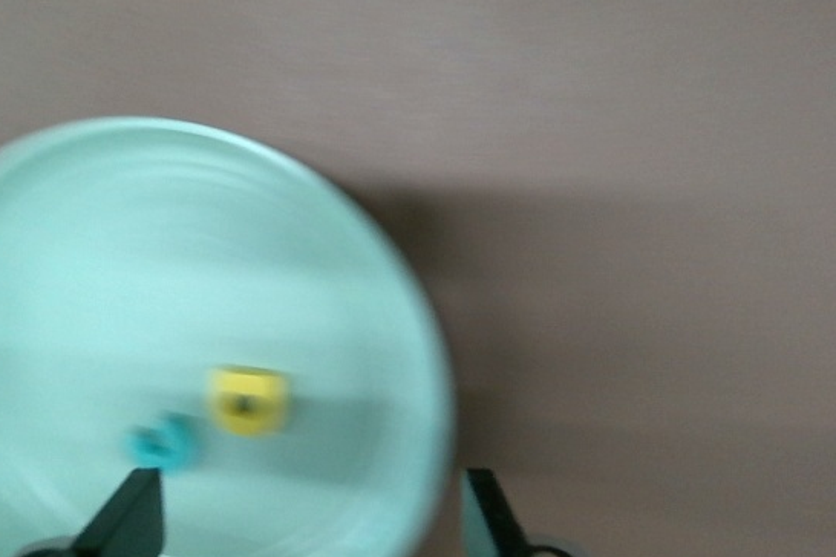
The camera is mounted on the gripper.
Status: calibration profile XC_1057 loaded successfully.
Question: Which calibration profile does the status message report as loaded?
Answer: XC_1057

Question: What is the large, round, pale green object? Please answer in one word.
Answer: Plate

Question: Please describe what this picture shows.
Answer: A pale green plate holding a small yellow object and a small blue object rests on a brownish surface, with the dark tips of a gripper visible at the bottom edge.

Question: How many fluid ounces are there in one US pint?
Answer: There are 16 US fluid ounces in one US pint.

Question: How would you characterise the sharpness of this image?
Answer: The image is noticeably blurred.

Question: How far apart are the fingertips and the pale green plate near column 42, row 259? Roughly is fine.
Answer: Approx. 13 cm

